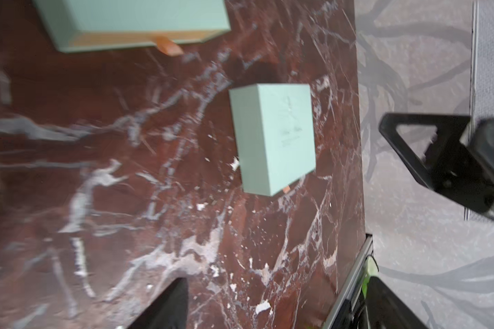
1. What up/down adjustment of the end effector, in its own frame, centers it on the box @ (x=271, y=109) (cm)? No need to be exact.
3 centimeters up.
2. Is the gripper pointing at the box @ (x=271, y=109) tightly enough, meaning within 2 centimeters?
Nope.
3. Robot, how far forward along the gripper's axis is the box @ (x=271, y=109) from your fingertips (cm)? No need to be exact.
Approx. 14 centimeters.
